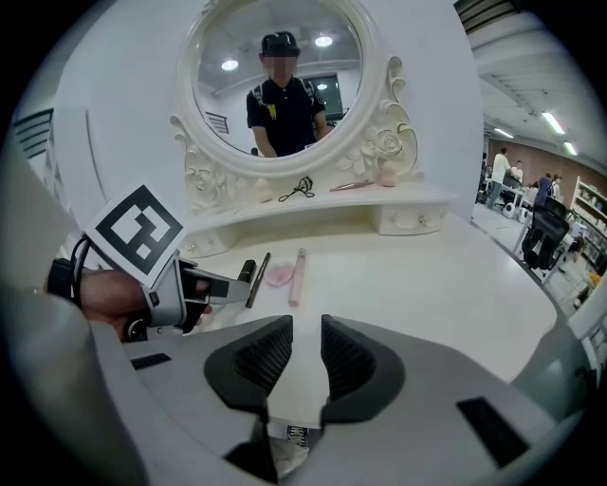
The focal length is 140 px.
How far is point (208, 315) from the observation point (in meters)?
0.20

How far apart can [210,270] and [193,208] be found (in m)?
0.26

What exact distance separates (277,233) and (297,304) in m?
0.24

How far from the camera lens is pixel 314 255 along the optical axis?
283 mm

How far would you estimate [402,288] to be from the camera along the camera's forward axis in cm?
18.0

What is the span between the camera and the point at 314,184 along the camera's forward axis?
0.36 meters

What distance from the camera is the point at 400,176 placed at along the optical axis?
30.3 centimetres

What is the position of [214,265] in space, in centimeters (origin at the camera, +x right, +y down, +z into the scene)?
(-22.5, 5.2, 31.9)

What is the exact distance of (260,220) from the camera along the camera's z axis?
16.40 inches

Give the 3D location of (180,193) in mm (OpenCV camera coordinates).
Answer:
(-437, -179, 392)

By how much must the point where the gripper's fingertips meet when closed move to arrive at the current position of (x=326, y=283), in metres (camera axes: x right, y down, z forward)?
(0.040, 0.008, 0.113)

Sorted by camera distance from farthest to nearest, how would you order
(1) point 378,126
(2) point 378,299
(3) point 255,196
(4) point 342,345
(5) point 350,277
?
(3) point 255,196 > (1) point 378,126 > (5) point 350,277 > (2) point 378,299 > (4) point 342,345

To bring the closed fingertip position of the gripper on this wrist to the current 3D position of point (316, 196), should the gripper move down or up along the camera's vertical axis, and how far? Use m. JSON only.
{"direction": "up", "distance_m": 0.161}

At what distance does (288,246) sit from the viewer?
1.080ft

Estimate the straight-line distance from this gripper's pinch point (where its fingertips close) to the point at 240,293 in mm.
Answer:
114

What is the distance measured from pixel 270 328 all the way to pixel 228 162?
408mm

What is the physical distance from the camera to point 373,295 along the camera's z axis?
0.18 meters

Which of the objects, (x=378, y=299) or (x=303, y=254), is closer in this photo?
(x=378, y=299)

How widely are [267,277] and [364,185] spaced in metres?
0.30

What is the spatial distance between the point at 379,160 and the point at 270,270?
35.7 centimetres

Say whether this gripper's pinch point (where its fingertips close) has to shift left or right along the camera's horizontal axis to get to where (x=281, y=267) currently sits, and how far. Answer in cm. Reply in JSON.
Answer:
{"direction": "left", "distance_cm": 3.9}

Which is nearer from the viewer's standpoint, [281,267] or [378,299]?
[378,299]

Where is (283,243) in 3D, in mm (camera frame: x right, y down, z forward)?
(-55, -2, 345)

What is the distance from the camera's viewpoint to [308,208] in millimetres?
278

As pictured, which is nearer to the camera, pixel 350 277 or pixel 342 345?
pixel 342 345

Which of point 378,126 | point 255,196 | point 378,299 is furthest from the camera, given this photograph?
point 255,196

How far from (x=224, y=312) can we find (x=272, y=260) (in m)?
0.14
